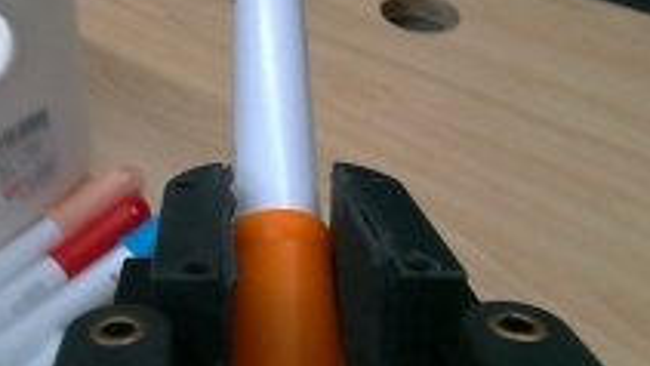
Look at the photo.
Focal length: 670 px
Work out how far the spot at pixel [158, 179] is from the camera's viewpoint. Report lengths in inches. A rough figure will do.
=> 12 in
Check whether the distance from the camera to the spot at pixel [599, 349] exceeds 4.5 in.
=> Yes
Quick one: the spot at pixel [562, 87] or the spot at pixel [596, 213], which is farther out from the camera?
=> The spot at pixel [562, 87]
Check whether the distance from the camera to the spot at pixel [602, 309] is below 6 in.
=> No
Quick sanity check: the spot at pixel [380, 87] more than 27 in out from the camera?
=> No
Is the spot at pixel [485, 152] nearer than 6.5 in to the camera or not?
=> No
